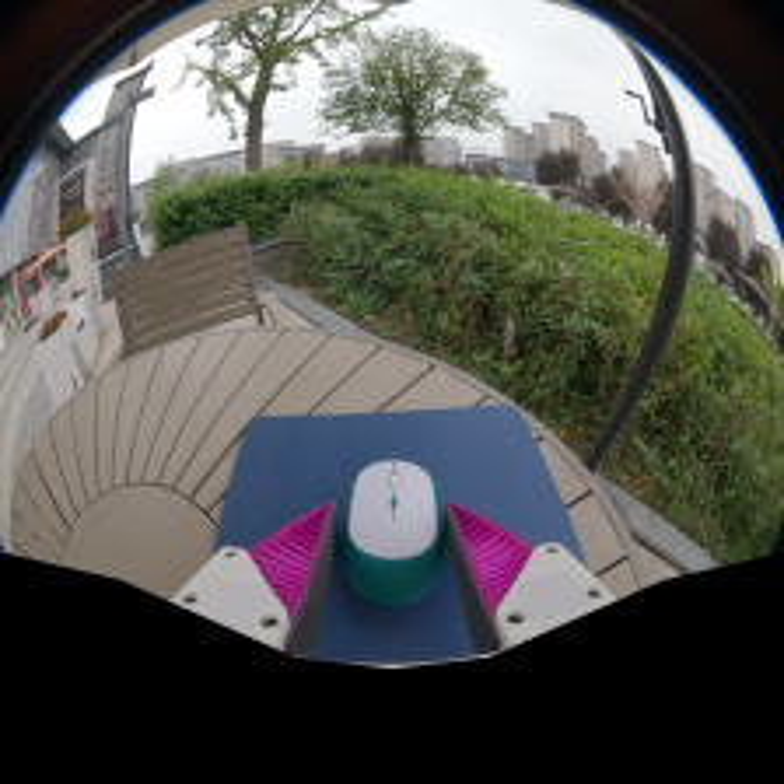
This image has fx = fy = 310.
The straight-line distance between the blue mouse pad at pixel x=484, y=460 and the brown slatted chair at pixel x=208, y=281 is 33.9 inches.
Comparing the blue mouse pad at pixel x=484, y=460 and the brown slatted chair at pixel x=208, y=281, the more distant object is the brown slatted chair.
